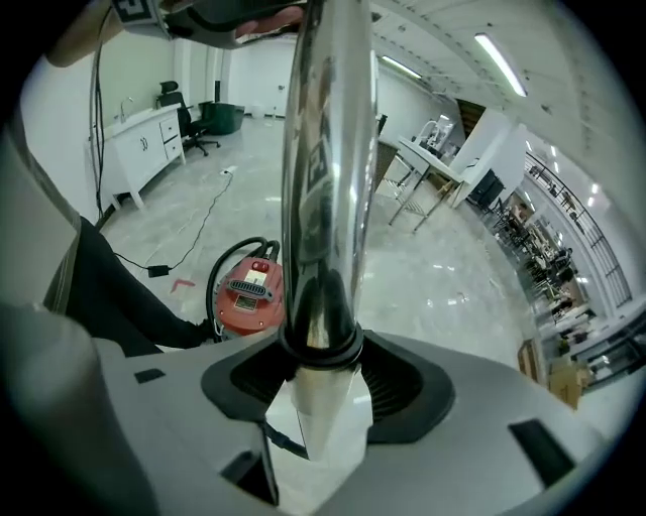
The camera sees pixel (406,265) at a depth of 128.6 cm.
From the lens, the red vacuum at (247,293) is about 40.2 cm away.
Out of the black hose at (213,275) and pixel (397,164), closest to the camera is the black hose at (213,275).
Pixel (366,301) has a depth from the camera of 98.6 cm.
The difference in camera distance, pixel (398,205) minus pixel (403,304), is 89.0 cm.
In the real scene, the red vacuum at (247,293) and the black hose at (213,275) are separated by 58.6 cm, point to point.
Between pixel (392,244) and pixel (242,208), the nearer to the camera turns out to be pixel (242,208).
